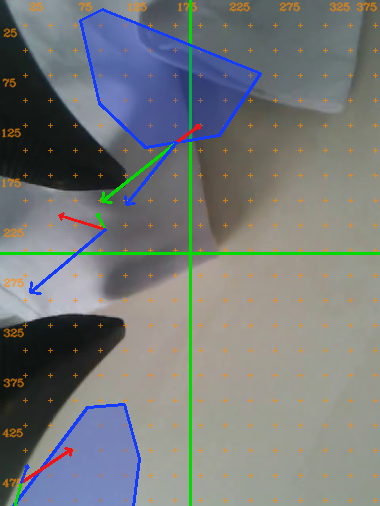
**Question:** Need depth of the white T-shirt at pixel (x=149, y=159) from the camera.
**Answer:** The picture puts the white T-shirt at pixel (x=149, y=159) at a depth of 5.7 in.

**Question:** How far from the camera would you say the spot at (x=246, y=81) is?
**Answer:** The distance between the lens and the spot at (x=246, y=81) is 5.6 in.

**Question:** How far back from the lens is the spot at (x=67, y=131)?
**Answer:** The spot at (x=67, y=131) sits 3.3 in from the camera.

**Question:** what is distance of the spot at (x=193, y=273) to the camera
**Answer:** The spot at (x=193, y=273) sits 5.7 in from the camera.

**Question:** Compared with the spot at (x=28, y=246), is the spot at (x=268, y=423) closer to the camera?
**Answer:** Yes.

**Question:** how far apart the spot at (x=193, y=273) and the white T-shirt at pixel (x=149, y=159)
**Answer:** Measured in 3D, the distance from the spot at (x=193, y=273) to the white T-shirt at pixel (x=149, y=159) is 1.8 in.

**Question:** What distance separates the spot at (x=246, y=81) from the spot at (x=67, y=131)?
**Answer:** Straight-line distance, the spot at (x=246, y=81) to the spot at (x=67, y=131): 3.2 in.

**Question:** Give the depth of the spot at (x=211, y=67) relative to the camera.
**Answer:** The spot at (x=211, y=67) has a depth from the camera of 5.7 in.

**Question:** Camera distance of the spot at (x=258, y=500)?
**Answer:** The z-distance from the camera to the spot at (x=258, y=500) is 5.0 in.

